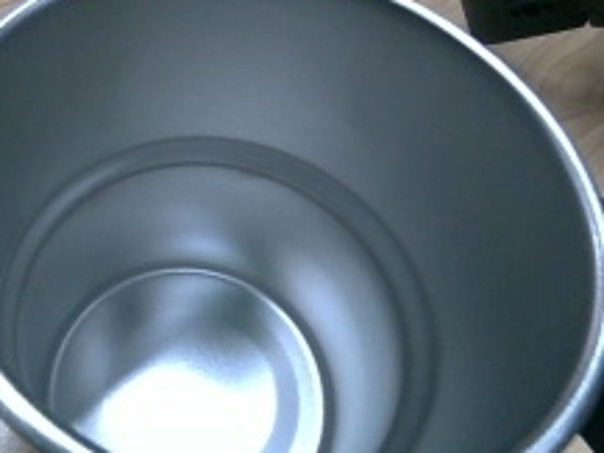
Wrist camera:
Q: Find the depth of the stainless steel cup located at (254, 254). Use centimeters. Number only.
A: 12.5
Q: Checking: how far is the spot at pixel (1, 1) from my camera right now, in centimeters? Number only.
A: 18.9
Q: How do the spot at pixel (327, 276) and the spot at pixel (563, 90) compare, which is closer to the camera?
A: spot at pixel (327, 276)
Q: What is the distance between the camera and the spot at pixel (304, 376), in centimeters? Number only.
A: 12.1
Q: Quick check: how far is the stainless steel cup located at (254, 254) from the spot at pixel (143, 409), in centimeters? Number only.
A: 3.8
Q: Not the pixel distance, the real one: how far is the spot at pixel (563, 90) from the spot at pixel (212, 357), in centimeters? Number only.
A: 18.1
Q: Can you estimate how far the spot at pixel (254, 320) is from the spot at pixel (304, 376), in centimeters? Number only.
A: 1.5
